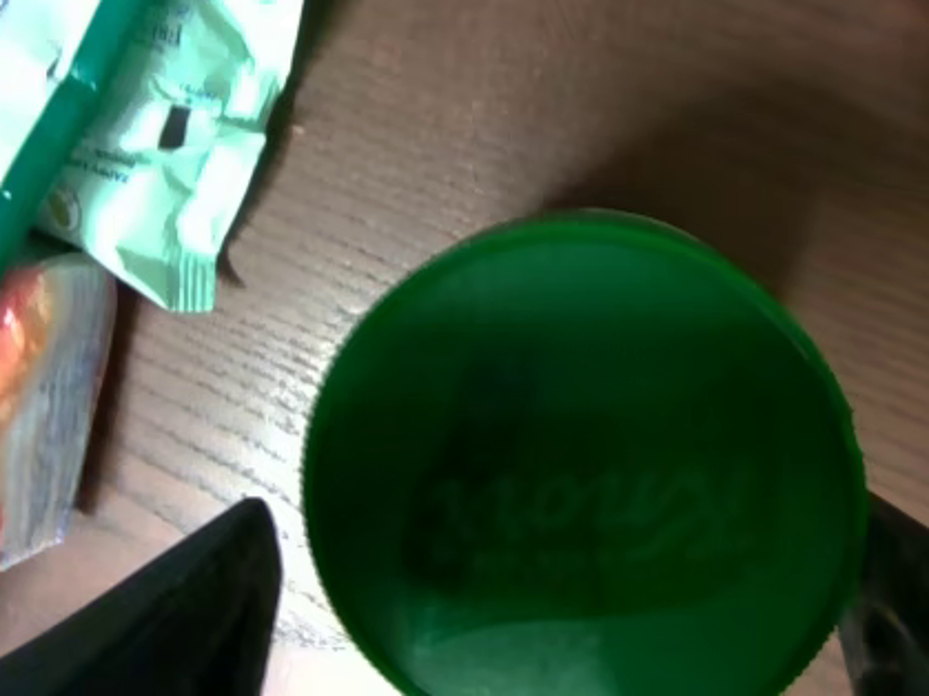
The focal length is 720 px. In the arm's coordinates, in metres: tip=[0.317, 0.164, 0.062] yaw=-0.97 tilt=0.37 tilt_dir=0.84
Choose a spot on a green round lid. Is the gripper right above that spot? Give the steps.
Green round lid: pixel (584, 497)
Spot straight below the gripper: (535, 558)
Error right in the picture ~ 0.007 m
Error up in the picture ~ 0.014 m
Picture right, in the arm's axes = (cos(yaw), sin(yaw)) = (cos(-0.97), sin(-0.97)) = (0.565, -0.825)
Picture up, in the arm's axes = (-sin(yaw), cos(yaw)) = (0.825, 0.565)
Move = error right * picture right + error up * picture up = 0.007 * (0.565, -0.825) + 0.014 * (0.825, 0.565) = (0.016, 0.002) m
Target = tip + move = (0.317, 0.164) + (0.016, 0.002) = (0.333, 0.166) m
Distance to move = sqrt(0.016**2 + 0.002**2) = 0.016 m
Lined up (within 0.02 m)? 0.016 < 0.02, so yes
